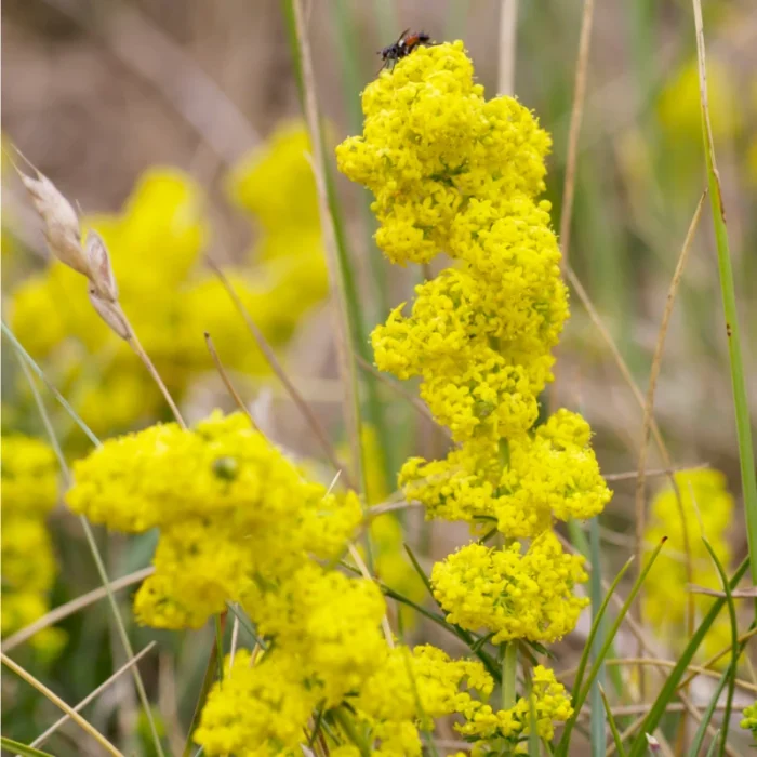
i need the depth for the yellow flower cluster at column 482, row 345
around 19.0 centimeters

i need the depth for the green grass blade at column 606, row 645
around 17.9 centimeters

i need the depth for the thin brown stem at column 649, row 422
around 22.7 centimeters

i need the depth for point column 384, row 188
around 19.0 centimeters

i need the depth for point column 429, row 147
around 18.8 centimeters

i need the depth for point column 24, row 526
around 28.9 centimeters

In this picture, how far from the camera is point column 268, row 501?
around 16.6 centimeters

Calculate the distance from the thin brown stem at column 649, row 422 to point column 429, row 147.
around 6.0 centimeters

